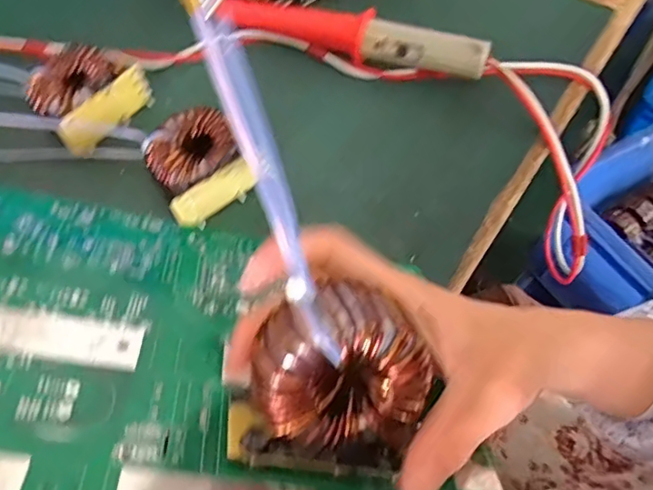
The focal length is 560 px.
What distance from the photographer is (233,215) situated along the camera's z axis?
405mm

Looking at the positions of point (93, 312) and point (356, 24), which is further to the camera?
point (356, 24)

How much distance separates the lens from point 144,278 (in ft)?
0.971

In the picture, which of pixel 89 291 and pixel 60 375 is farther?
pixel 89 291

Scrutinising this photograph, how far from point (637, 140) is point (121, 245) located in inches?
29.34

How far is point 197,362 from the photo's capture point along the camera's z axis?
259mm

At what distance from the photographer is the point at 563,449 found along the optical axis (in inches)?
18.38

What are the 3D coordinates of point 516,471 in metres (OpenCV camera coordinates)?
(0.156, 0.187, 0.473)

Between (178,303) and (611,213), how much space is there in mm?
777

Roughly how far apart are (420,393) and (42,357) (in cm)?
16.0

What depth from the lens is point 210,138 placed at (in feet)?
1.293

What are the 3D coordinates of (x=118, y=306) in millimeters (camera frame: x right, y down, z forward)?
(-102, 30, 271)

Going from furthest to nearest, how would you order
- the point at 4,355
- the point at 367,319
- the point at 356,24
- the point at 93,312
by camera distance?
the point at 356,24, the point at 93,312, the point at 4,355, the point at 367,319

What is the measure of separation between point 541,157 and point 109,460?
0.381m

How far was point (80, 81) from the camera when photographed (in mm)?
415

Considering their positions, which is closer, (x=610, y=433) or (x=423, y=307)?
(x=423, y=307)

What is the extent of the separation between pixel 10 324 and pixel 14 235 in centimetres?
6.8

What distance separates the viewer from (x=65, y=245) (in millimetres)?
299

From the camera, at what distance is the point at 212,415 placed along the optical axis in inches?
9.30

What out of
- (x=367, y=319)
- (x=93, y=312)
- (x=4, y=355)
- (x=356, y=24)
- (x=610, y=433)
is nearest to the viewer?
(x=367, y=319)

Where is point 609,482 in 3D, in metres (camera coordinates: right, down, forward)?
(0.209, 0.176, 0.428)

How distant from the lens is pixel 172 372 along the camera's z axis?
0.249 m

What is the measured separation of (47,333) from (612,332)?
0.879 feet
